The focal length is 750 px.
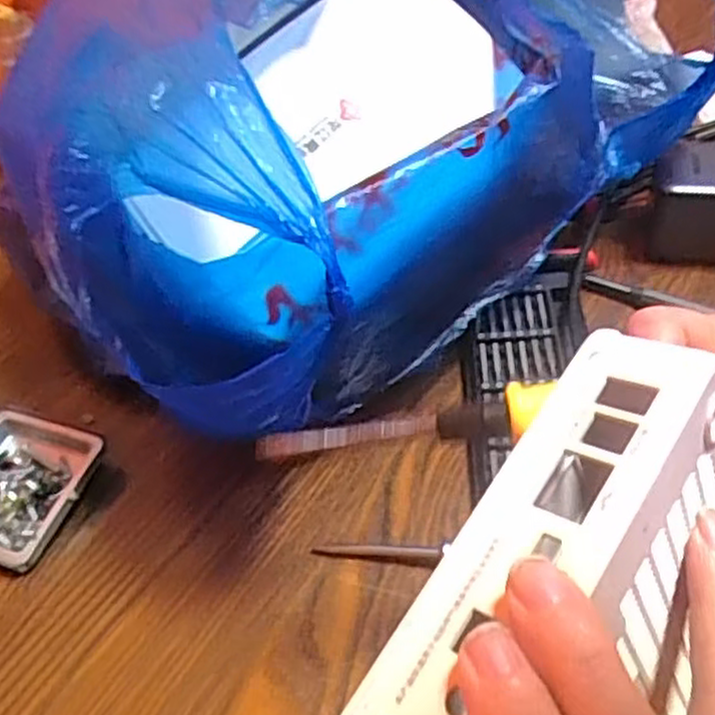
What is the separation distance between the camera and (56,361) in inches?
17.30

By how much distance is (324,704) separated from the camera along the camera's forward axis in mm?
290

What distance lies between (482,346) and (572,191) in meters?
0.093

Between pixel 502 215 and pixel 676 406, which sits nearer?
pixel 676 406

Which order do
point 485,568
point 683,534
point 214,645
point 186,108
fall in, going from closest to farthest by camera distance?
1. point 485,568
2. point 683,534
3. point 186,108
4. point 214,645

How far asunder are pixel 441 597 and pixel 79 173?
213 millimetres

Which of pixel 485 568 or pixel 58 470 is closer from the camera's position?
pixel 485 568

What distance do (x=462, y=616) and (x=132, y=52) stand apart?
0.782ft

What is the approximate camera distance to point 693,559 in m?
0.174

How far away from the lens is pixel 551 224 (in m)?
0.392

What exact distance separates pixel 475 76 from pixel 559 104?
0.120m

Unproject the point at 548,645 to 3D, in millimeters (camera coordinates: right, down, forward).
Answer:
(34, 52, 132)

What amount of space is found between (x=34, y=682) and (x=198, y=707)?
0.072 metres

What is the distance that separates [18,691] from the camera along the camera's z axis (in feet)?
1.022

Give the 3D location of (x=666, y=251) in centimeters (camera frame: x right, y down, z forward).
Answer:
(18.2, -6.2, 43.0)

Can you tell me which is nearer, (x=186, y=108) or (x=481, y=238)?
(x=186, y=108)

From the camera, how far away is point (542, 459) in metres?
0.168

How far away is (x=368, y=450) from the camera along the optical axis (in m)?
0.369

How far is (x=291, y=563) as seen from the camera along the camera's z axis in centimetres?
33.4

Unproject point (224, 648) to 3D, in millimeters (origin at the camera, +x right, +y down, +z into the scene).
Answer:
(-54, 120, 312)

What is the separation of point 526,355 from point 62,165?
230mm

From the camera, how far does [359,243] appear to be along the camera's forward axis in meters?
0.304

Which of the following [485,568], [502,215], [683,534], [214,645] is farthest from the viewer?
[502,215]
